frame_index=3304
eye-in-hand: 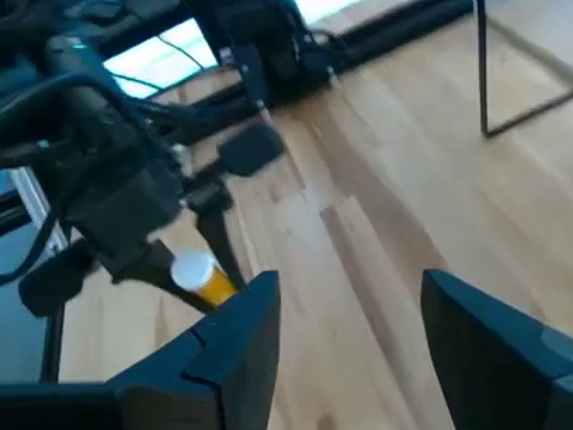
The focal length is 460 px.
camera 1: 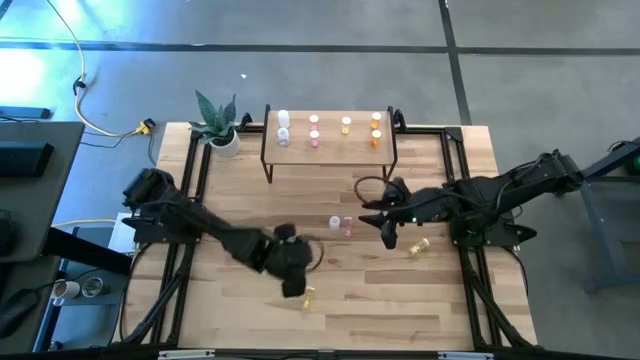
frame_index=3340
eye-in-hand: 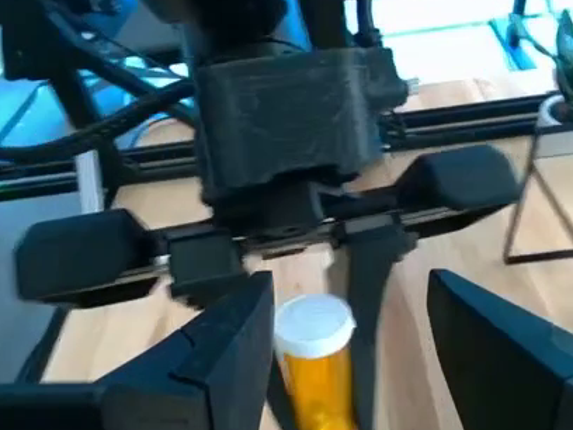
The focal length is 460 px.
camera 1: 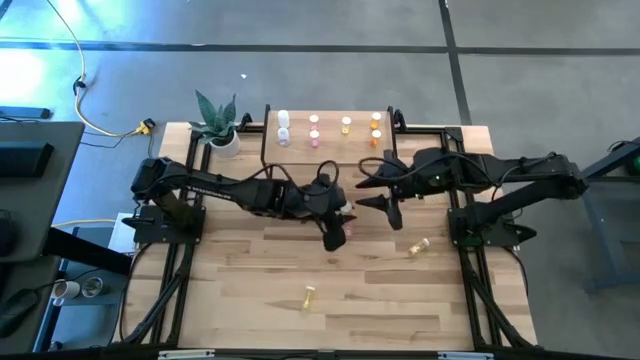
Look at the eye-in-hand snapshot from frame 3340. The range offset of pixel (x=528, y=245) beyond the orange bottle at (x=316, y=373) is 14 inches.
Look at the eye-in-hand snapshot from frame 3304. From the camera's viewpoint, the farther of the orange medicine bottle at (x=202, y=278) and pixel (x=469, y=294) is the orange medicine bottle at (x=202, y=278).
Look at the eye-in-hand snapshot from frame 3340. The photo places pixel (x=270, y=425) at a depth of 17 inches.
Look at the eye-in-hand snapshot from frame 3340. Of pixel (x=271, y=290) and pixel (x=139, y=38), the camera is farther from pixel (x=139, y=38).
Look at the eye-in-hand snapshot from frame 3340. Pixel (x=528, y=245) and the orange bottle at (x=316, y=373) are 18 inches apart.
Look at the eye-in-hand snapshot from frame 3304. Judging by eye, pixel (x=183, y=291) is 11 inches from the camera.
